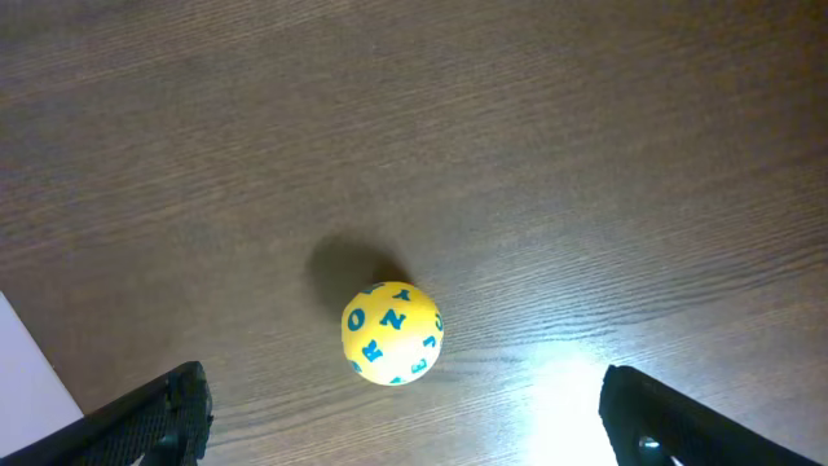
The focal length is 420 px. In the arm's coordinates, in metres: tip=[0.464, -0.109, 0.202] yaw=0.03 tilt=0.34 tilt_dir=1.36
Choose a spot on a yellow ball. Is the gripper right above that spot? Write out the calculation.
Yellow ball: at (392, 321)
Where the gripper would land: (387, 251)
Error right in the picture ~ 0.001 m
Error up in the picture ~ -0.033 m
Picture right, in the arm's axes = (cos(yaw), sin(yaw)) = (cos(0.03), sin(0.03)) = (1.000, 0.030)
Picture up, in the arm's axes = (-sin(yaw), cos(yaw)) = (-0.030, 1.000)
Move = error right * picture right + error up * picture up = 0.001 * (1.000, 0.030) + (-0.033) * (-0.030, 1.000) = (0.002, -0.033) m
New position = tip + move = (0.464, -0.109) + (0.002, -0.033) = (0.466, -0.142) m
Length of the move = sqrt(0.002**2 + (-0.033)**2) = 0.033 m
Lined up (within 0.02 m)? 0.033 >= 0.02, so no
